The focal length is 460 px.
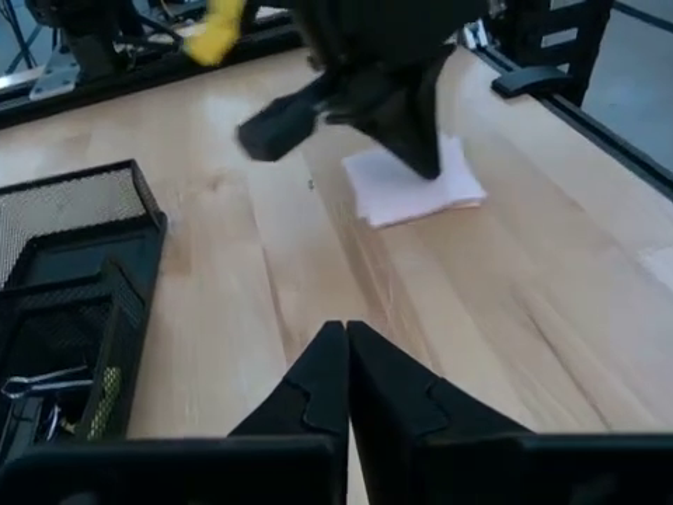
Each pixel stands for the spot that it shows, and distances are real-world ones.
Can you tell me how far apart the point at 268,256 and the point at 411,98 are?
0.124m

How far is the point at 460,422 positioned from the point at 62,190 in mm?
299

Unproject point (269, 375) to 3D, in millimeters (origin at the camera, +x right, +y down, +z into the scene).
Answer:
(-33, 60, 219)

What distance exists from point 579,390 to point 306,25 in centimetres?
21.6

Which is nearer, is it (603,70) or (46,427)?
(46,427)

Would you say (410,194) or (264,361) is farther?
(410,194)

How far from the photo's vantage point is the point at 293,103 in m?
0.264

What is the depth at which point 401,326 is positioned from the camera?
0.756 feet

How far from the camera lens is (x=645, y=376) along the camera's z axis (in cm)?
19.6

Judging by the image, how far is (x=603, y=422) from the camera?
0.185 m

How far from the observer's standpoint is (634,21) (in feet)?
7.211

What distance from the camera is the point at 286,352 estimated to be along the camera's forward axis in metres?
0.226

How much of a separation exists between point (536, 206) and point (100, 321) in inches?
10.04

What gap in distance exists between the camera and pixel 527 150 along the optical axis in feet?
1.051

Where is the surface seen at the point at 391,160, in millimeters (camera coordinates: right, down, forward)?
(39, -65, 329)

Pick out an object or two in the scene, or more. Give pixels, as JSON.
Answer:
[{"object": "black mesh organizer", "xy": [58, 303]}]

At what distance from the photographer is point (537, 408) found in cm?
19.2

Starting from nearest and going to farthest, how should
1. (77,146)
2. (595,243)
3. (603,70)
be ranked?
(595,243) < (77,146) < (603,70)
